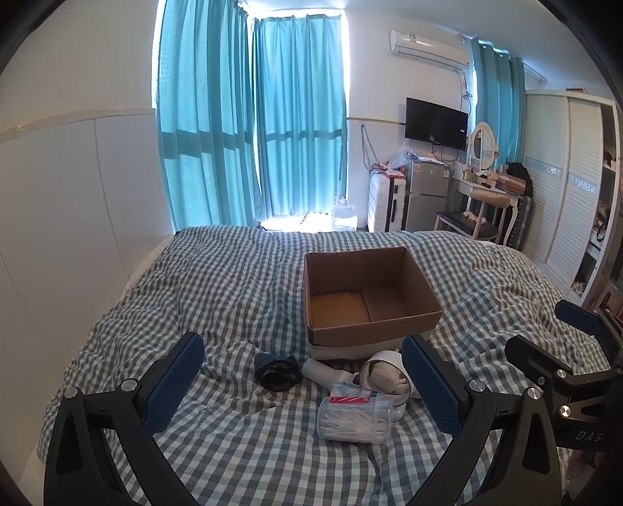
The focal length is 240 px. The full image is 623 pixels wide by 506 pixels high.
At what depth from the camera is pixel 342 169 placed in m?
2.320

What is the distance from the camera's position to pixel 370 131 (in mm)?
2034

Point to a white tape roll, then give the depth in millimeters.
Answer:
(389,364), 334 millimeters

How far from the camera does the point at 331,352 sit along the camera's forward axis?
1.168ft

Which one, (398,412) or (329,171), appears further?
(329,171)

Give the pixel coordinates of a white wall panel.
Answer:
(78, 202)

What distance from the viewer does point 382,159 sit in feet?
7.054

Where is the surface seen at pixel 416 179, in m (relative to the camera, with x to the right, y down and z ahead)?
(1.006, -0.774, 1.850)

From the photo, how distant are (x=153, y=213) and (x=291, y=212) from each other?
194.4cm

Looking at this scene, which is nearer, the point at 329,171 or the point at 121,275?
the point at 121,275

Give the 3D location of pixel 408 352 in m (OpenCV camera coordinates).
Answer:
(0.050, 0.040, 0.100)

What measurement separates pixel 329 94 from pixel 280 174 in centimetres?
102.2

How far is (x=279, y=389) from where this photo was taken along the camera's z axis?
33.7 centimetres

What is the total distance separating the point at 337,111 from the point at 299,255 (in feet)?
6.904

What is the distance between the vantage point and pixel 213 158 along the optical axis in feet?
4.408

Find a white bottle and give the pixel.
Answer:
[322, 371]

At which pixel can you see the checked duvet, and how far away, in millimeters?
(218, 295), 505 millimeters

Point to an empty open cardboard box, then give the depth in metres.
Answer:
(370, 295), 0.515 metres

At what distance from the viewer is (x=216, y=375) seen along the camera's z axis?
1.119ft

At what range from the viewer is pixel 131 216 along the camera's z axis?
0.660 metres

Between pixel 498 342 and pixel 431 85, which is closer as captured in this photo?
pixel 498 342

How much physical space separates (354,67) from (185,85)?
1703 millimetres

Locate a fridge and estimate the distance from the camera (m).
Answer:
(426, 194), 1.904 m
